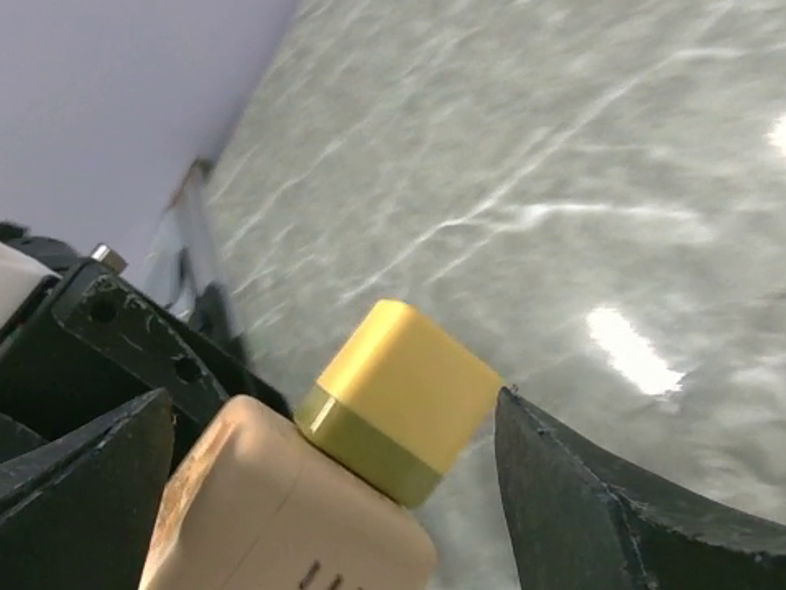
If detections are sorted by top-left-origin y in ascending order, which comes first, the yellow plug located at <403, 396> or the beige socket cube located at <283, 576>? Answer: the yellow plug
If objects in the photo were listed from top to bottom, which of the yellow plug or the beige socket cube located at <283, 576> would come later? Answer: the beige socket cube
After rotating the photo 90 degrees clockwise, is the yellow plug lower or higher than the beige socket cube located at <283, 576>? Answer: lower
